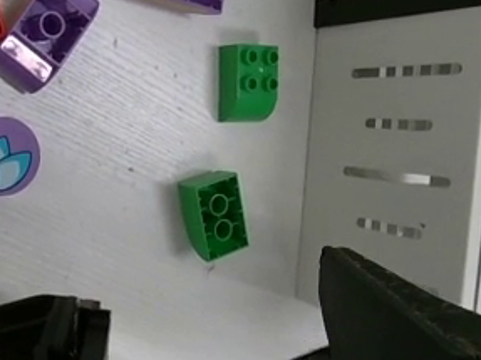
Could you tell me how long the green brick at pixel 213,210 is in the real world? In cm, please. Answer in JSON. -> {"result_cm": 5.1}
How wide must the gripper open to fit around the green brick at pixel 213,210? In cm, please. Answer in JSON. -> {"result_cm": 3.6}
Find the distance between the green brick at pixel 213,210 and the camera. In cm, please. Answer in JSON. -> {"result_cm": 39.7}
